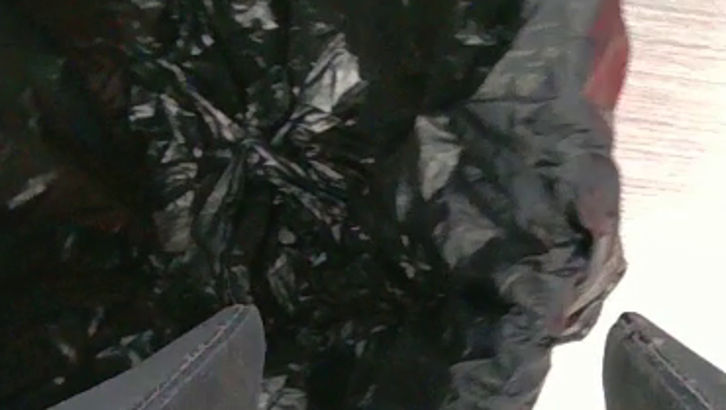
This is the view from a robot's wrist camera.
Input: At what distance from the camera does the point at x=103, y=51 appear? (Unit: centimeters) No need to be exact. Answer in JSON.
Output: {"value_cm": 37}
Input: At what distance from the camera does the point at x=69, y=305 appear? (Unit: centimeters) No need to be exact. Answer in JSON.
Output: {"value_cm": 34}
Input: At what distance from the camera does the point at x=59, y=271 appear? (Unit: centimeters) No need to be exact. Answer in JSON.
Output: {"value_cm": 35}
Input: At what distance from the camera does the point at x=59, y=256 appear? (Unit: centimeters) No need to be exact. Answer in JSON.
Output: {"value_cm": 35}
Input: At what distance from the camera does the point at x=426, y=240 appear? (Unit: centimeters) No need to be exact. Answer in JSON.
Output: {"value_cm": 19}
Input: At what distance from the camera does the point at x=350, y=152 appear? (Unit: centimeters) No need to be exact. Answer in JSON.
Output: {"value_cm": 39}
